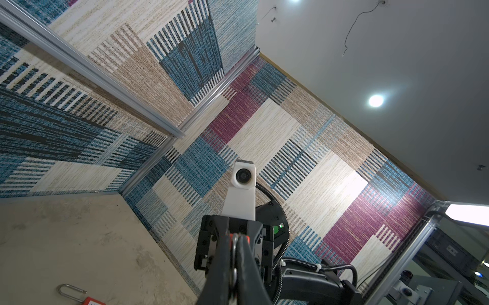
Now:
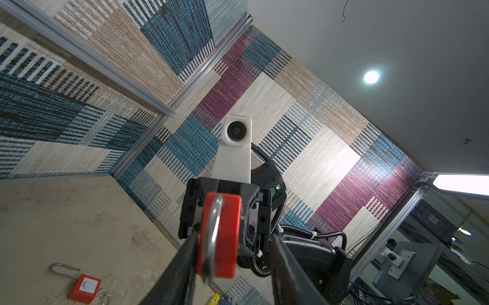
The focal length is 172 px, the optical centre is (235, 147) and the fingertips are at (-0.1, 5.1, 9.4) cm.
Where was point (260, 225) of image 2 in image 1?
[264, 258]
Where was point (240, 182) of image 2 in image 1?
[246, 220]
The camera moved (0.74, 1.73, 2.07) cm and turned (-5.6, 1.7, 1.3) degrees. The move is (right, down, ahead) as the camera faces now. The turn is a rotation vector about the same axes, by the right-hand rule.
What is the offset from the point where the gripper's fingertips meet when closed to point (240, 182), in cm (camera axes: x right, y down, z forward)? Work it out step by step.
In image 1: (246, 220)
Lens distortion: small, but non-square pixels can throw off triangulation
Estimated depth ≈ 19.0 cm
Right of the camera ≈ 0.6 cm
Down from the camera ≈ 3.7 cm
Offset = (right, down, depth) - fingertips = (0.6, 3.7, 19.0) - (-0.1, 5.1, 9.4) = (0.7, -1.4, 9.6) cm
Between the fingers? no
